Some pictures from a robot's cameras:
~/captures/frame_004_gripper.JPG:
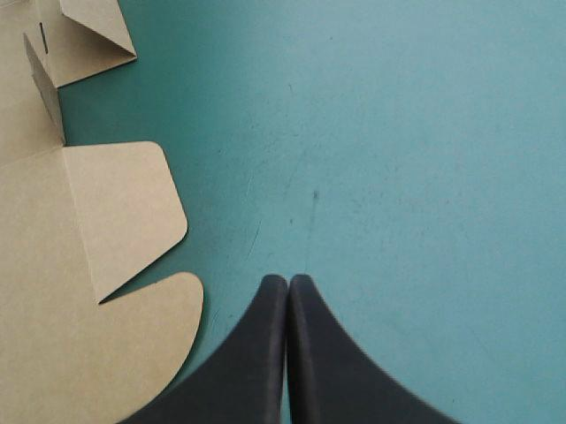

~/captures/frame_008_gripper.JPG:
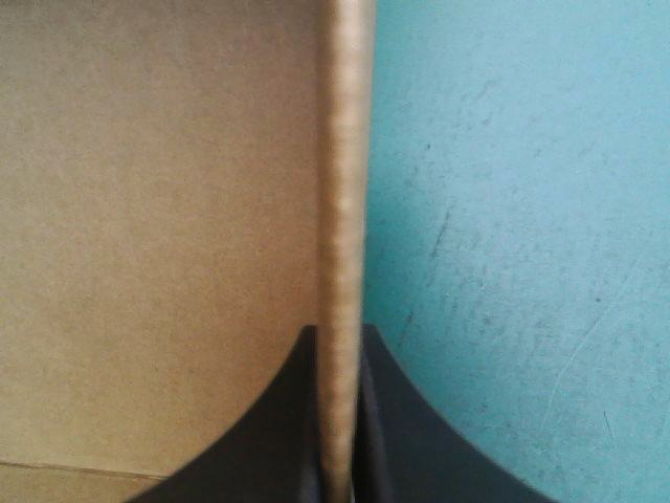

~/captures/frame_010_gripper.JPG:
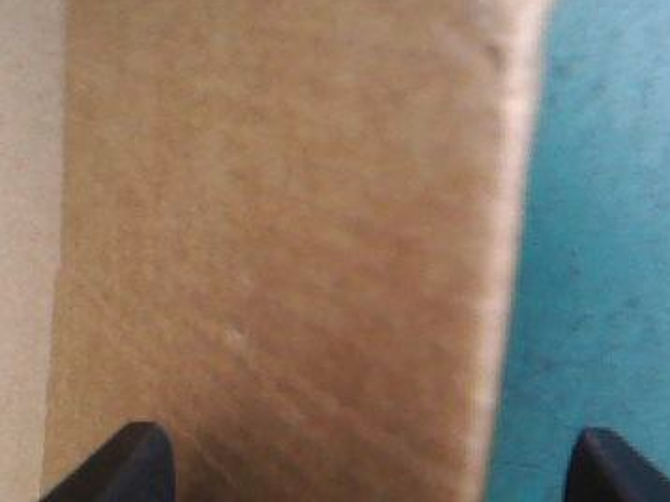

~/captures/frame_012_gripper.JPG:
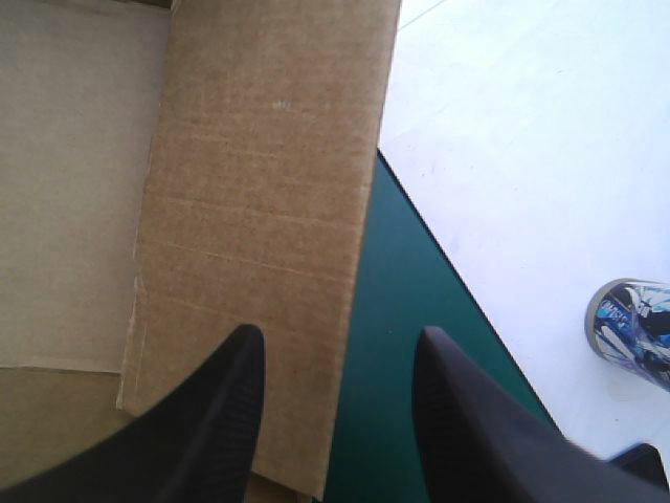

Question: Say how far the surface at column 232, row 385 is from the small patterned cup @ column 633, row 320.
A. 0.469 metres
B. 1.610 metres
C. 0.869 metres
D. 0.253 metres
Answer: D

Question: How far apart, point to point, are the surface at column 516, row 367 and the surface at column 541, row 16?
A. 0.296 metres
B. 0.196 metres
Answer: B

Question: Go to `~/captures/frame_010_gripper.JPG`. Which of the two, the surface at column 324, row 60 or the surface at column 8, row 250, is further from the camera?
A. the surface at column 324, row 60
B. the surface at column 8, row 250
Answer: B

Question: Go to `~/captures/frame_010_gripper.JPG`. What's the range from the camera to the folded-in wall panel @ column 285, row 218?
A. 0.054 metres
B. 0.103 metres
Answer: B

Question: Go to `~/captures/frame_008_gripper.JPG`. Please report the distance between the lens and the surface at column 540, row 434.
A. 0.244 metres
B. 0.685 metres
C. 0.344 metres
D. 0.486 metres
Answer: A

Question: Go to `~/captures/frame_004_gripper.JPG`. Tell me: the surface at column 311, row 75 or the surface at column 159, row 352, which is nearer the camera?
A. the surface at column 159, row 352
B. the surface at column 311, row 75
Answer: A

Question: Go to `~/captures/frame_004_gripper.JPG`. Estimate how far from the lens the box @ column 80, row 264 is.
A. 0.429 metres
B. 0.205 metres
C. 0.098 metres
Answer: A

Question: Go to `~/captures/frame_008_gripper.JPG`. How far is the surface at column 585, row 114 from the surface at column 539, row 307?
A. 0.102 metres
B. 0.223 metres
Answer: A

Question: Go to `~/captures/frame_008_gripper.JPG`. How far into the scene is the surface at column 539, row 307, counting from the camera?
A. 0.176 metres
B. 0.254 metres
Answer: B

